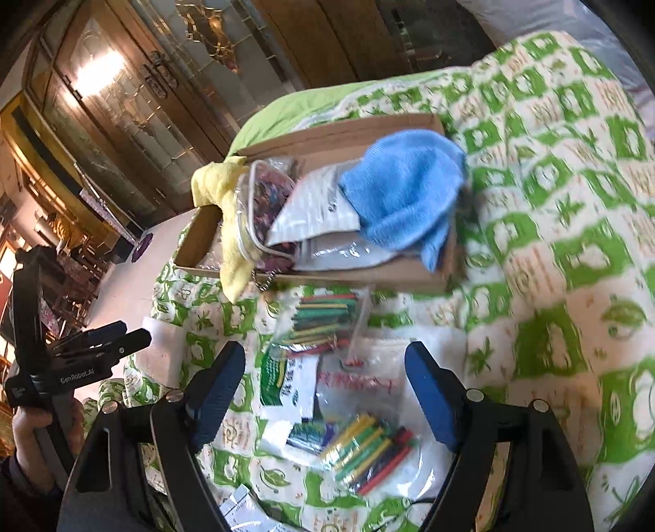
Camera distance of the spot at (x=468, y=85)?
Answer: ~18.4 centimetres
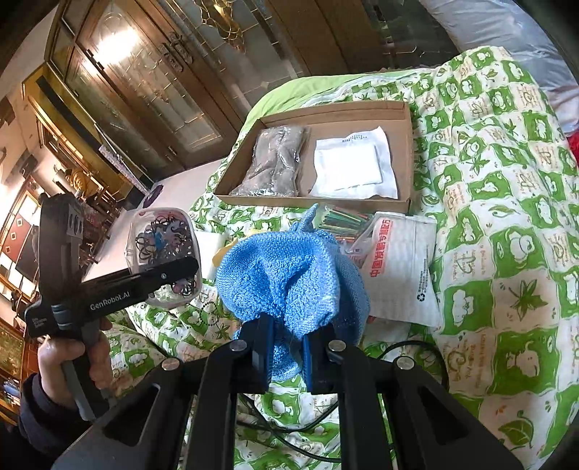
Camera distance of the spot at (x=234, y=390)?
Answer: ~5.7 centimetres
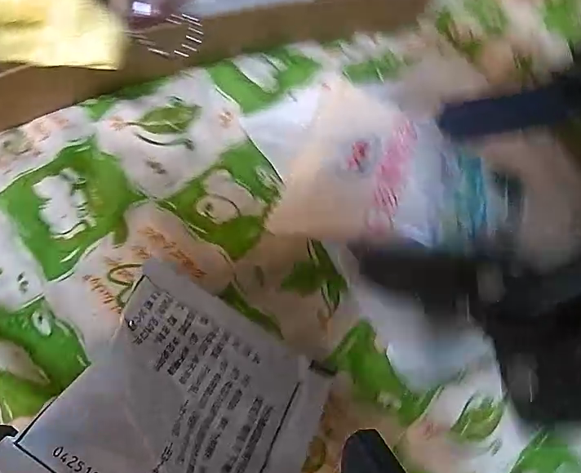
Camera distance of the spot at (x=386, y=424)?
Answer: ~14.4 centimetres
